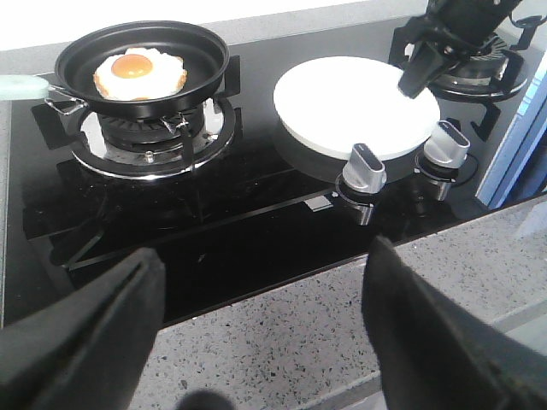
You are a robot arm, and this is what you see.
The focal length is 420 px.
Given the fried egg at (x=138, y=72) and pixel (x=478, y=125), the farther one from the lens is pixel (x=478, y=125).
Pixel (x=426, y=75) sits 46.6 cm from the camera.
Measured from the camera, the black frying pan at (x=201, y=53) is 46.2 cm away.
